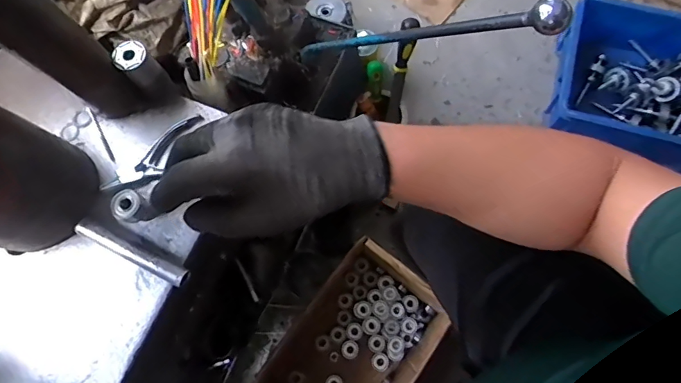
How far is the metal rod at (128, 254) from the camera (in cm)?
50.6
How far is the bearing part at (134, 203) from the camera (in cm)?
49.0
